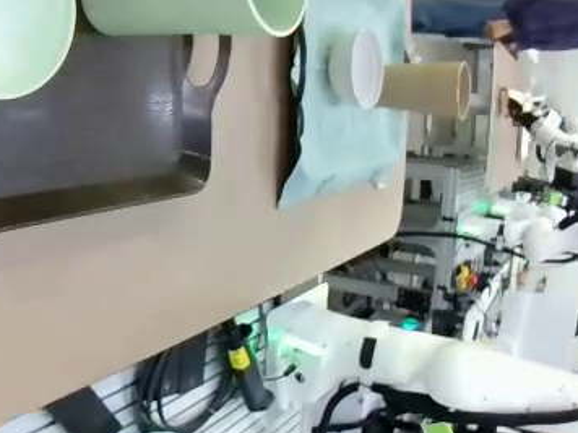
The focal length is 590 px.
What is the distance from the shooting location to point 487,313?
103.65 inches

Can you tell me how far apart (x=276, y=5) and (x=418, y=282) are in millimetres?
2497

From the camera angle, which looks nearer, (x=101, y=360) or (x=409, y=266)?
(x=101, y=360)

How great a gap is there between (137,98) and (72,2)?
0.566 feet

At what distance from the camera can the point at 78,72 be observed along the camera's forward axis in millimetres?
484

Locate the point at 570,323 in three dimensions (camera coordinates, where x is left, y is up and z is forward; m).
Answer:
(-1.256, -0.456, 2.386)

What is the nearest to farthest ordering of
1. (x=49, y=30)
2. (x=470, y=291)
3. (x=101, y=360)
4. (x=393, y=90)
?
(x=49, y=30)
(x=101, y=360)
(x=393, y=90)
(x=470, y=291)

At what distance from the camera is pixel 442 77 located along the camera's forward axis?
0.846 m

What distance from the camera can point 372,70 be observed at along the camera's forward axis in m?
0.858

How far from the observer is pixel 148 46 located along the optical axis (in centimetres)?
57.3

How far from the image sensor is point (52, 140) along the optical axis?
470 millimetres

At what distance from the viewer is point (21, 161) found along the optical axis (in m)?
0.439

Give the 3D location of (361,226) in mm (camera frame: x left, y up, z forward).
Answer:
(-140, -18, 1131)

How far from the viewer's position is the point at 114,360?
23.70 inches

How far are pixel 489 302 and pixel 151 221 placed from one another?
228.6cm

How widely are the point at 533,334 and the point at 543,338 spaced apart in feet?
0.161

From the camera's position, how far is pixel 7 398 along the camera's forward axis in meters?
0.459

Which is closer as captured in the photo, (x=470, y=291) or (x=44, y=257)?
(x=44, y=257)

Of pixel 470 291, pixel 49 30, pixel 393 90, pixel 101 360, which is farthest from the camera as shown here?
pixel 470 291

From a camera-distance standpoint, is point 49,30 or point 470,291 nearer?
point 49,30

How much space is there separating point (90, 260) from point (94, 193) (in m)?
0.072

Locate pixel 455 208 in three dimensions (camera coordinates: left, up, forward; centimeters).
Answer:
(-77.9, 4.2, 268.6)

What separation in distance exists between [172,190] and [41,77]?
22.4cm
